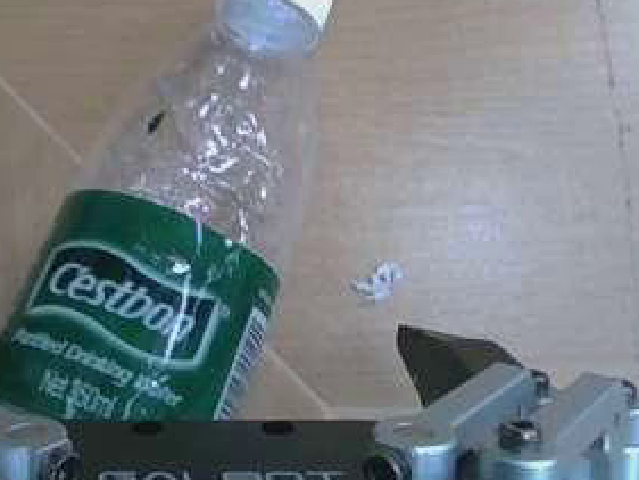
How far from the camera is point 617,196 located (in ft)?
0.990

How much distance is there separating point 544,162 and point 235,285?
5.26 inches

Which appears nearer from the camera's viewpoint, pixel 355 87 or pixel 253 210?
pixel 253 210

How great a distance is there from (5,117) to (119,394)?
116mm

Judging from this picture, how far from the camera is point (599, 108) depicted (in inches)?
12.21

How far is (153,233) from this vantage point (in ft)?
0.661

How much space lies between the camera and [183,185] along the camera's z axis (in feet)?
0.692

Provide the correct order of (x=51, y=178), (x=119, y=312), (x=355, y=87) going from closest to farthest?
(x=119, y=312) → (x=51, y=178) → (x=355, y=87)

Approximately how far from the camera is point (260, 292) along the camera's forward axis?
0.706 ft

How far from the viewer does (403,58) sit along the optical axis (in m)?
0.300

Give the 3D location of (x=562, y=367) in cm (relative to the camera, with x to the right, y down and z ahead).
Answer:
(6.8, 3.6, 28.0)

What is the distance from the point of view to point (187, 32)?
28.5cm

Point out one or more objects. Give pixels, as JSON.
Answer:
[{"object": "clear plastic bottle", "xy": [178, 235]}]

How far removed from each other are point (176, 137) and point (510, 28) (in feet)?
0.472

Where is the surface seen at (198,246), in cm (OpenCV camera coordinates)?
(-2.8, 0.2, 20.4)

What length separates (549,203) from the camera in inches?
11.64

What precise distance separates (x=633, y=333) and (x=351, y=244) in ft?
0.283

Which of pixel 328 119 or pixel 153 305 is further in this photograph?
pixel 328 119
